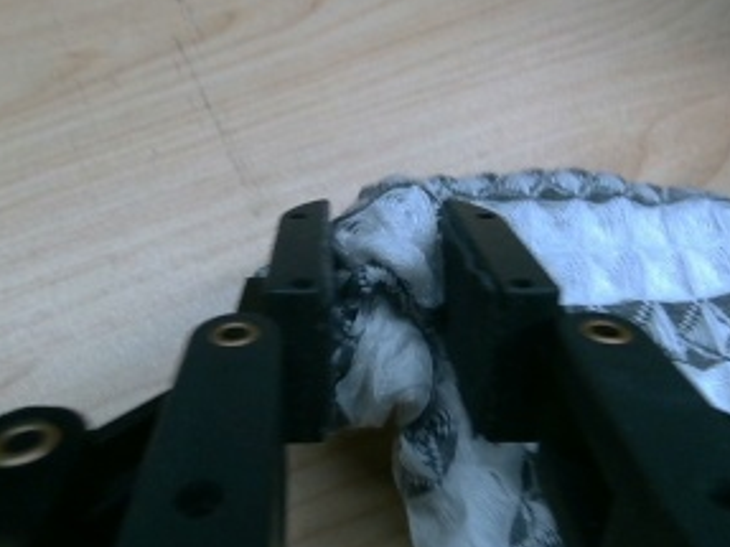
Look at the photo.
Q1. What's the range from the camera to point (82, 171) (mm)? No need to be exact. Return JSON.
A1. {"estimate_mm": 151}

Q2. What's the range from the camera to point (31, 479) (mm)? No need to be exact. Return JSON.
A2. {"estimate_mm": 54}

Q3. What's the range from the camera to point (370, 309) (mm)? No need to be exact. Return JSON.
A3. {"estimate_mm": 97}

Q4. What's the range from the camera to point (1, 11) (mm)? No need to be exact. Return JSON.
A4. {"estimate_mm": 175}

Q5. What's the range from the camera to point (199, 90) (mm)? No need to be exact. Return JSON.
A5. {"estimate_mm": 167}

